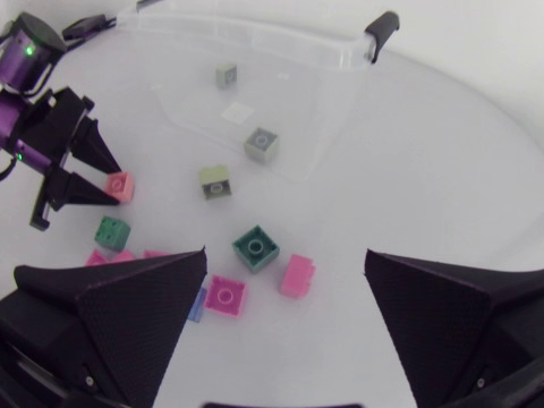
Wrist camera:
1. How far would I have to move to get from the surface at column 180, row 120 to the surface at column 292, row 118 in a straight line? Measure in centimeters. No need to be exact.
approx 20 cm
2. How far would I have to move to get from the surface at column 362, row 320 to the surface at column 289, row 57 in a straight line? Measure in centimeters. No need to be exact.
approx 23 cm
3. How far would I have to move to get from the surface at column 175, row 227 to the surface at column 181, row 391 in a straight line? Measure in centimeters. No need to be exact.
approx 17 cm
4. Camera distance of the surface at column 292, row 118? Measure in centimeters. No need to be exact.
21 cm, roughly.
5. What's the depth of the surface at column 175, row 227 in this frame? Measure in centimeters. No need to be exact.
Estimated at 26 cm.
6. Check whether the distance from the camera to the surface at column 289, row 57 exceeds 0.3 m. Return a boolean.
False
